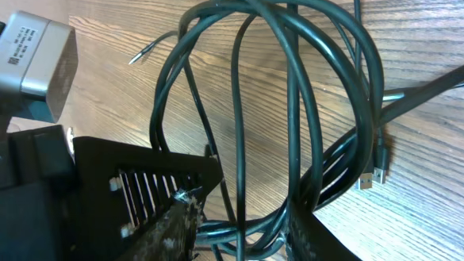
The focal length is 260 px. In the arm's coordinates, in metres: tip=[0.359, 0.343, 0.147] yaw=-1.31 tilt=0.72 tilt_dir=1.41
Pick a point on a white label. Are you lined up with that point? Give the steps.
White label: at (21, 51)
Going straight down, the gripper lands at: (361, 136)
Gap right in the picture ~ -0.094 m
Gap up in the picture ~ 0.060 m
Picture right, in the arm's axes = (cos(yaw), sin(yaw)) = (cos(-1.31), sin(-1.31)) = (0.258, -0.966)
Picture up, in the arm's axes = (-sin(yaw), cos(yaw)) = (0.966, 0.258)
Move = gap right * picture right + gap up * picture up = -0.094 * (0.258, -0.966) + 0.060 * (0.966, 0.258) = (0.034, 0.106) m
Target = tip + move = (0.359, 0.343) + (0.034, 0.106) = (0.393, 0.449) m
Length of the move = sqrt(0.034**2 + 0.106**2) = 0.111 m
Lined up (within 0.02 m)? 0.111 >= 0.02, so no
